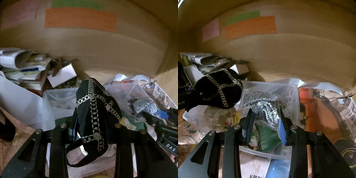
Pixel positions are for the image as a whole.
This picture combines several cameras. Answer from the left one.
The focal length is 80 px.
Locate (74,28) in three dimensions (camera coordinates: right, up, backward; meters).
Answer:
(-0.041, 0.166, -0.184)

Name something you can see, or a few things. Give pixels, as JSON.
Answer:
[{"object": "clear plastic bin", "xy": [58, 94]}, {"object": "white roll", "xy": [9, 98]}]

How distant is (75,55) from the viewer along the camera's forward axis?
0.795 ft

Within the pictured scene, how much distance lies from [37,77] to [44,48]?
0.120 metres

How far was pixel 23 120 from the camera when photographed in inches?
5.19

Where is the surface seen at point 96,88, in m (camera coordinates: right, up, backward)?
(0.010, 0.001, -0.113)

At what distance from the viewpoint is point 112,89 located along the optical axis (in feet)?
0.703

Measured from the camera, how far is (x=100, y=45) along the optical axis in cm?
23.3

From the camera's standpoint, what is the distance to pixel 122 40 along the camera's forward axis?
228mm

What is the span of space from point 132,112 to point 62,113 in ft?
0.531

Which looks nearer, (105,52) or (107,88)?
(107,88)

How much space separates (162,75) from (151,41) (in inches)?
7.74

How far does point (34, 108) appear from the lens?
163 mm

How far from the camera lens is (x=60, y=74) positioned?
0.198 meters

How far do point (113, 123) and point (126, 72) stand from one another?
30.1 cm

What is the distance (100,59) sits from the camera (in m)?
0.269

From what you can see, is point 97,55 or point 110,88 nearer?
point 110,88
